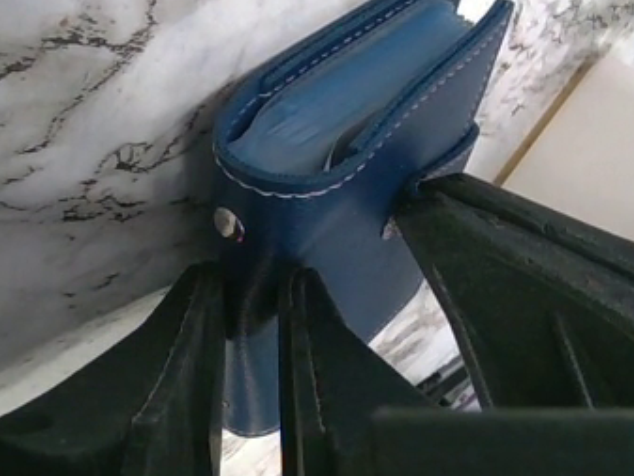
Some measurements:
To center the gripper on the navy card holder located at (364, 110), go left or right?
Right
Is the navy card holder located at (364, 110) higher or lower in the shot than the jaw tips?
Higher
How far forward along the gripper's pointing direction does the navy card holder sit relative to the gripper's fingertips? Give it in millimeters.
14 millimeters
